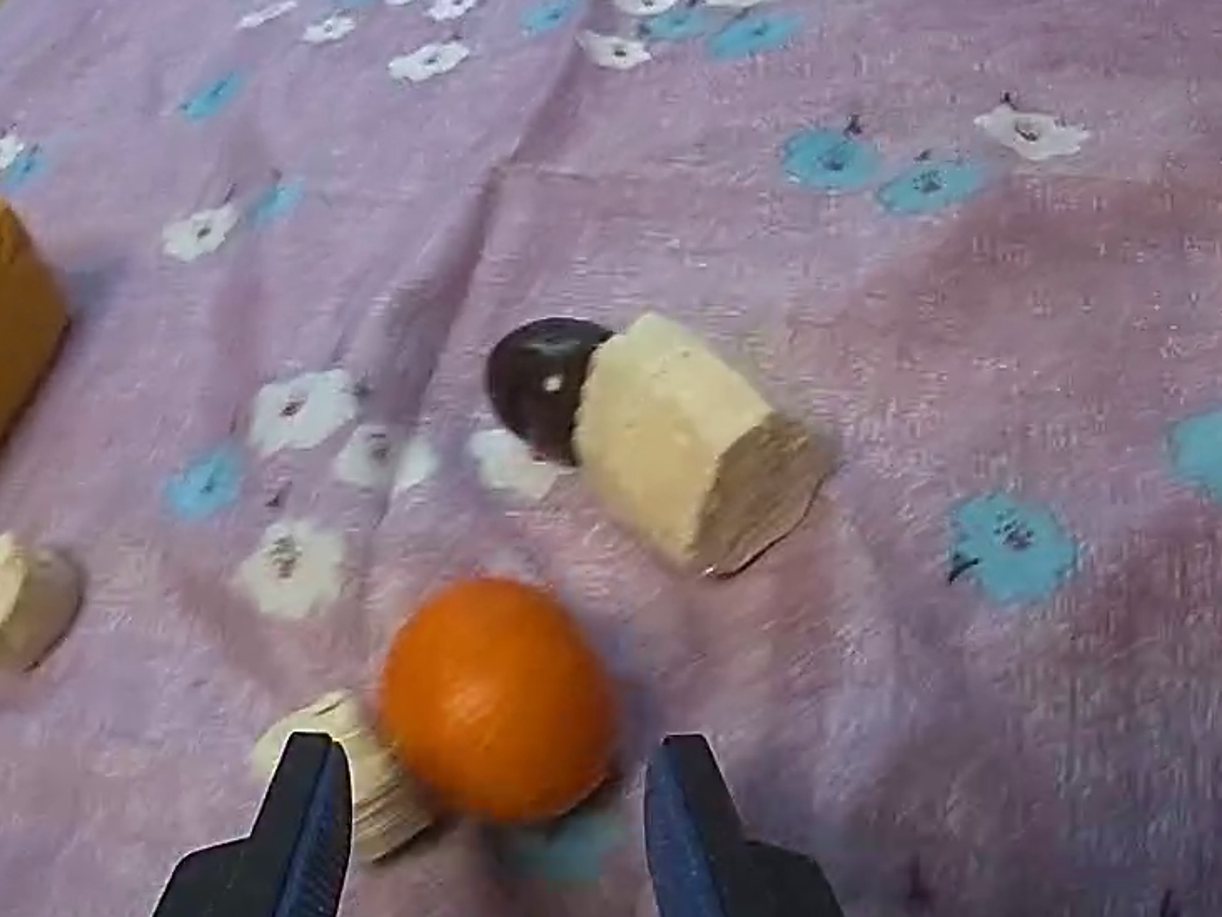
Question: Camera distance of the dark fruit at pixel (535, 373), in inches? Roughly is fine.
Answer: 7in.

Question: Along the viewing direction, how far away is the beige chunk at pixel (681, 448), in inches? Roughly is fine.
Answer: 6in.

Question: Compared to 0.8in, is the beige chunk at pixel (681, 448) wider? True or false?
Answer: True.

